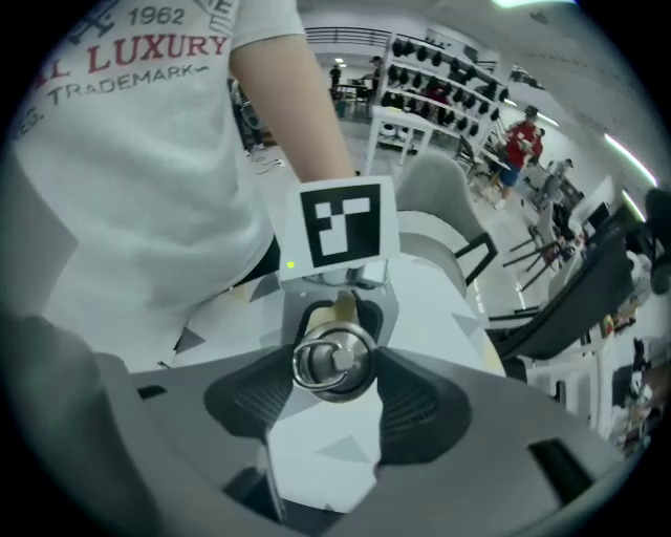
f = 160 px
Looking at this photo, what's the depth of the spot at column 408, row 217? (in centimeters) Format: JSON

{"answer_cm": 150.3}

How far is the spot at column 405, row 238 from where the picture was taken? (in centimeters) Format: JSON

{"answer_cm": 70.3}

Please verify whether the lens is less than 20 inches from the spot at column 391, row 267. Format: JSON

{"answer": true}

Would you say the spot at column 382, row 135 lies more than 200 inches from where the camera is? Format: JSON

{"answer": false}

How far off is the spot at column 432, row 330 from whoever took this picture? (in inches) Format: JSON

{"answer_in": 9.0}

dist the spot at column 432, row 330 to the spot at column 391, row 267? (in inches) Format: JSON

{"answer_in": 5.2}

